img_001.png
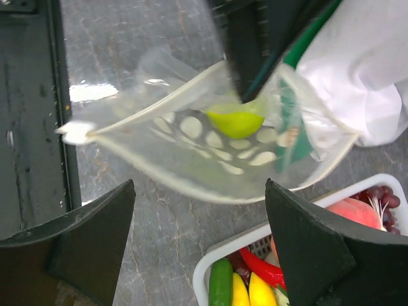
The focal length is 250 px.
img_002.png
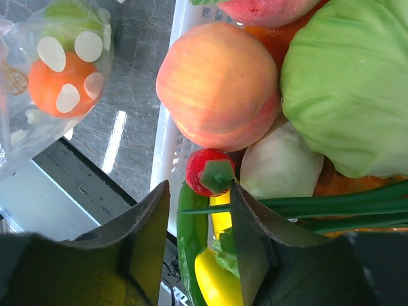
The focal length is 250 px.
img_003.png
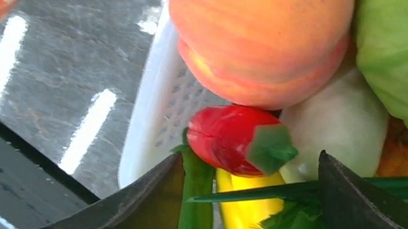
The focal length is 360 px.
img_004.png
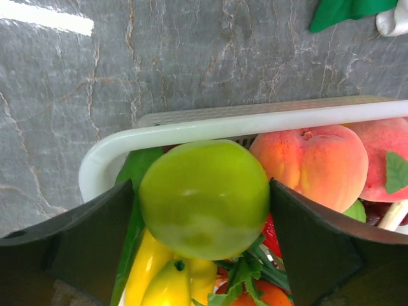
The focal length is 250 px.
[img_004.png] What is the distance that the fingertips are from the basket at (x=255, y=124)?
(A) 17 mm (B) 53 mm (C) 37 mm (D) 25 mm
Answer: B
